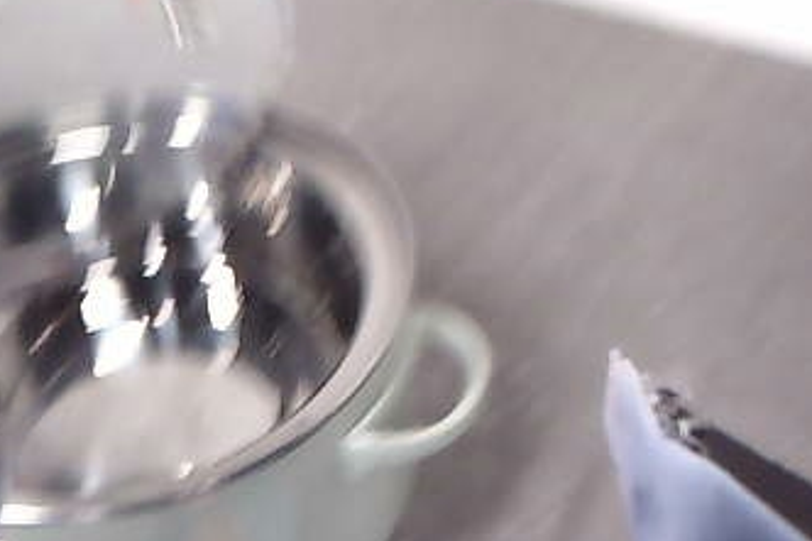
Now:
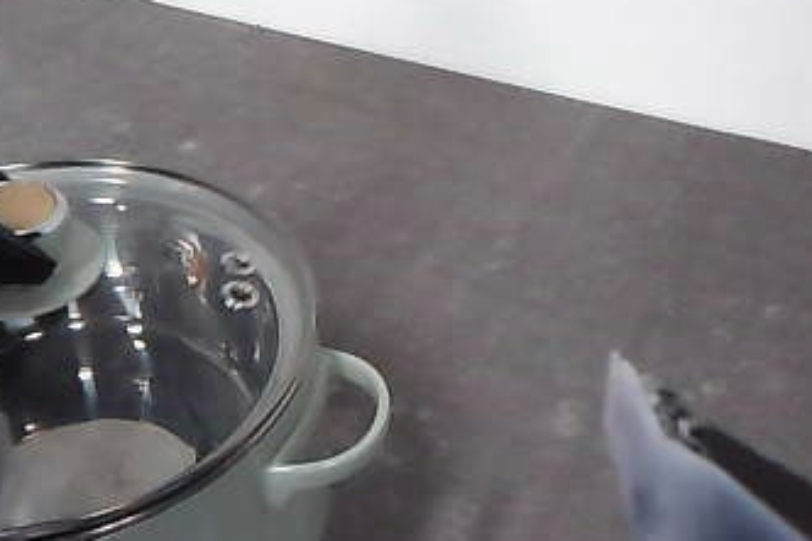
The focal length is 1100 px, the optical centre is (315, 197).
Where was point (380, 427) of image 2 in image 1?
[475, 394]
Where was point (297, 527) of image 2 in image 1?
[379, 492]
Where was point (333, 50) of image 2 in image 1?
out of view
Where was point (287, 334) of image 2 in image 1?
[377, 290]
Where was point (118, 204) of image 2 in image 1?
[201, 139]
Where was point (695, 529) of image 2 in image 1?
on the gripper
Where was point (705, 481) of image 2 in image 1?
on the gripper
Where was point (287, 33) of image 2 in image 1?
out of view
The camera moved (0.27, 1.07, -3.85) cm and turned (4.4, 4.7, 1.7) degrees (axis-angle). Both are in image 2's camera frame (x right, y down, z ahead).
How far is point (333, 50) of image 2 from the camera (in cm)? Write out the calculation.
Match in image 1: out of view, so can't triangulate
Estimated depth ≈ 93.6 cm
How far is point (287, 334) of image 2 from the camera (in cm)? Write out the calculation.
Match in image 1: (377, 290)
Lens distortion: small
With the camera's turn undone = (377, 290) rotated by (-4.4, -4.7, -1.7) degrees = (291, 375)
Parallax in y = 375 − 334 = 41 px
Pixels from centre = 375 − 197 = 178 px
Depth = (focal length × move down − pixels from centre × move ahead) / parallax = (1100 × 1.07 − 178 × (-3.85)) / 41 = (1177 − (-685.3)) / 41 = 1862.3 / 41 = 45.4 cm
